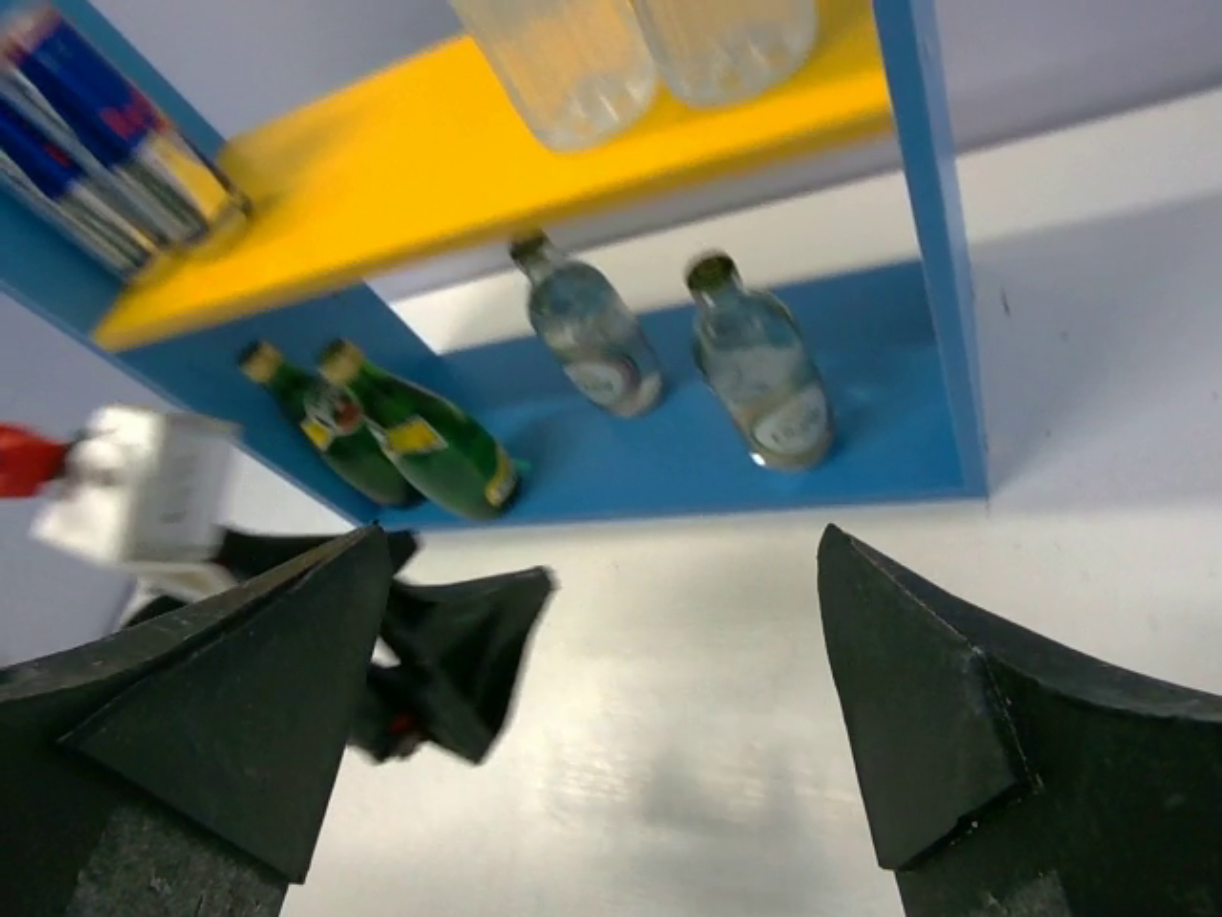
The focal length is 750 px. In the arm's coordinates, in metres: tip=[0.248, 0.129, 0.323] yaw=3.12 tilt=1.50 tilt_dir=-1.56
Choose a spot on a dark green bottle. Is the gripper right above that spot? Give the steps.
Dark green bottle: at (434, 440)
Going straight down, the gripper lands at: (898, 815)
Offset right in the picture ≈ -0.246 m
Offset up in the picture ≈ 0.240 m
Picture right, in the arm's axes = (cos(yaw), sin(yaw)) = (cos(3.12), sin(3.12)) = (-1.000, 0.022)
Picture up, in the arm's axes = (-sin(yaw), cos(yaw)) = (-0.022, -1.000)
Move = offset right · picture right + offset up · picture up = -0.246 · (-1.000, 0.022) + 0.240 · (-0.022, -1.000) = (0.241, -0.245) m
Target = tip + move = (0.248, 0.129) + (0.241, -0.245) = (0.489, -0.116) m
Length of the move = √(0.241² + (-0.245)²) = 0.344 m
Lined up (within 0.02 m)? 0.344 ≥ 0.02, so no
